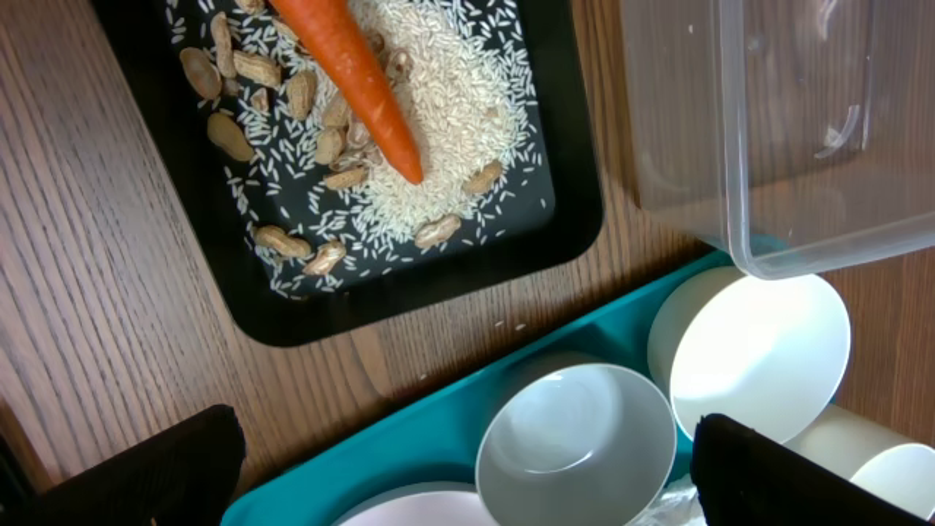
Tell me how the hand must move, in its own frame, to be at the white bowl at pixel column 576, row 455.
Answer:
It's 7.3 cm to the right, 18.4 cm down and 15.9 cm forward.
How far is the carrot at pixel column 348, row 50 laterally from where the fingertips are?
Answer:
Just about 5.1 cm to the left.
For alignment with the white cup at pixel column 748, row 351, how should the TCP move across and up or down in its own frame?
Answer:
In gripper coordinates, pointing the fingers straight at the white cup at pixel column 748, row 351 calls for a shift of 19.1 cm to the right and 12.3 cm down.
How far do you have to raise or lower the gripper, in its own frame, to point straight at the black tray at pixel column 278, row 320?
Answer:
You'd move 6.1 cm down.
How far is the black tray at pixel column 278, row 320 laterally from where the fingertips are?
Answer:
Just about 9.7 cm to the left.
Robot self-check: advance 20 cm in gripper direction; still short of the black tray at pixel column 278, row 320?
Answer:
no
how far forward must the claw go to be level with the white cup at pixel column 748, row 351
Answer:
Around 19.2 cm to go.
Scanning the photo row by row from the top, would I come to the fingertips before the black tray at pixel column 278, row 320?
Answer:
No.
